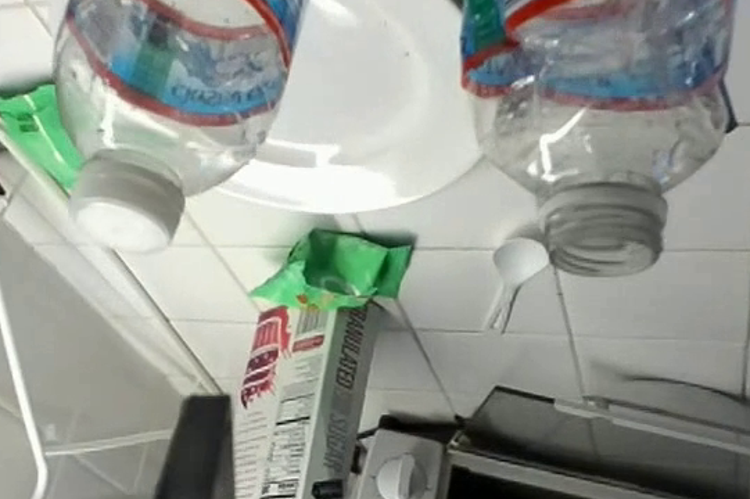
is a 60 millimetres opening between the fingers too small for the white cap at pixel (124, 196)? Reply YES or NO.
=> NO
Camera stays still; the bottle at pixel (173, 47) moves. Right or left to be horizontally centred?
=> Right
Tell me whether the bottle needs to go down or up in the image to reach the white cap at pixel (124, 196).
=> Down
